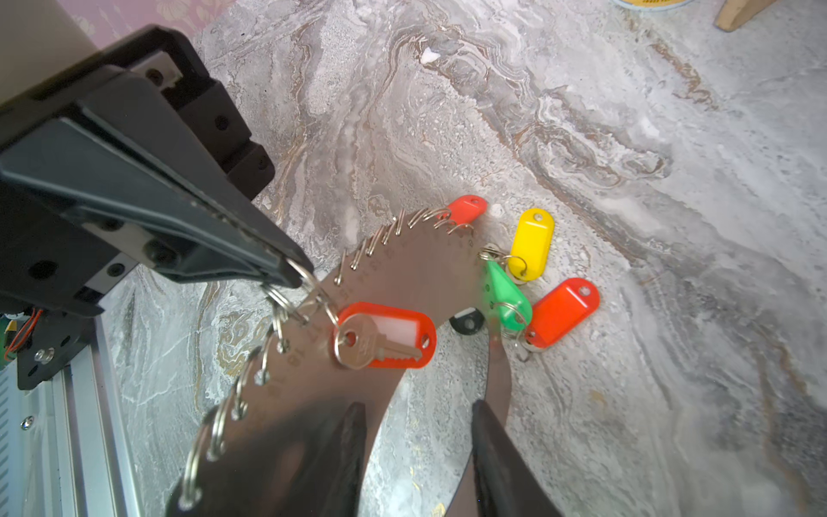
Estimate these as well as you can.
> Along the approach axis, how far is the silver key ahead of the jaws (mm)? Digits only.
17
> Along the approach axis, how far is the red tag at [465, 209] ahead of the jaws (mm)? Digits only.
129
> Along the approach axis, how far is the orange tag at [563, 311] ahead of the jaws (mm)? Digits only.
72
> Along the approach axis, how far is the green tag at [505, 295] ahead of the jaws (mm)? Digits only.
80
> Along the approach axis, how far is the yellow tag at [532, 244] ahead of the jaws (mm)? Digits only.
105
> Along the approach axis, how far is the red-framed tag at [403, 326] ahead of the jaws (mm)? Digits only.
27
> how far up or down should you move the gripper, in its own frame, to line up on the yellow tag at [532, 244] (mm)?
up by 8
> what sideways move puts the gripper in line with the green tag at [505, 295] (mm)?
right by 55
